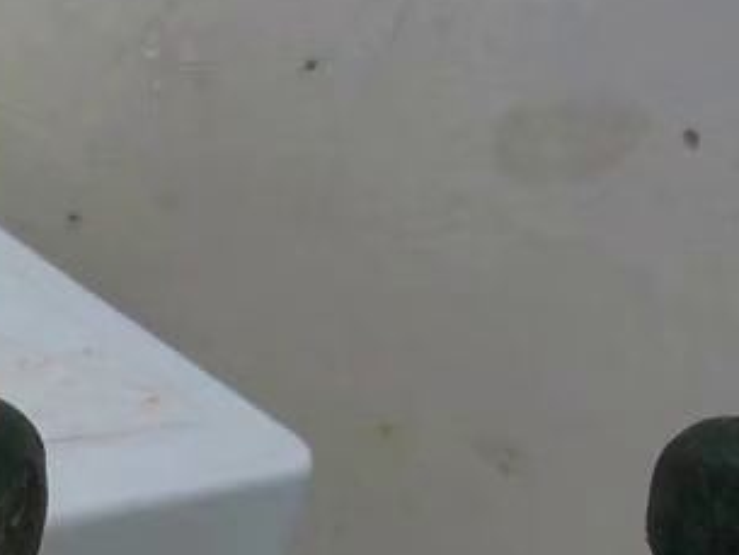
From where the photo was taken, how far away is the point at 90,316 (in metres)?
0.38

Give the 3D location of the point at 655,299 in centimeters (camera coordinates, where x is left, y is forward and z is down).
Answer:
(-13.6, 48.3, 1.1)

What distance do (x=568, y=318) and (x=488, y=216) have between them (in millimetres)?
71

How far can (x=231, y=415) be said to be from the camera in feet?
1.10

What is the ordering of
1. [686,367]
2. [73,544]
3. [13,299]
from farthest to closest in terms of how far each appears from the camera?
[686,367] > [13,299] > [73,544]

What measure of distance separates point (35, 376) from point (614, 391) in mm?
292

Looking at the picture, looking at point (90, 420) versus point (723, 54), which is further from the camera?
point (723, 54)

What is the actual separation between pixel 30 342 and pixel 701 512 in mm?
286

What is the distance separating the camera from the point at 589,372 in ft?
1.64

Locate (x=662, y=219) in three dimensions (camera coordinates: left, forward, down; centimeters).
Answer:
(-13.8, 48.3, -2.6)

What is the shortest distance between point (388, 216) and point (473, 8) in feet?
0.40

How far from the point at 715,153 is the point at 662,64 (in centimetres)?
5.1

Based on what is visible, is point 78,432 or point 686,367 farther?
point 686,367

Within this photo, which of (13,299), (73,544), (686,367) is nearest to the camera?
(73,544)

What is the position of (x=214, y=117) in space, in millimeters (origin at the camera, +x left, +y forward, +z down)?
(103, 668, -106)

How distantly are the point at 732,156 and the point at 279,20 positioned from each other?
295 millimetres

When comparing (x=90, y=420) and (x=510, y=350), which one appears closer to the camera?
(x=90, y=420)

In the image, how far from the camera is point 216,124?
2.193 feet

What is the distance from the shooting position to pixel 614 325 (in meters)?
0.49

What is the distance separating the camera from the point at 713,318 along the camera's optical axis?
468mm

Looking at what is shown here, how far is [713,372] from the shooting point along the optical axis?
1.530 feet

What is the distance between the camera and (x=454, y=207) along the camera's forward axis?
0.55m

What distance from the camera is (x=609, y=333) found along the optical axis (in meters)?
0.50
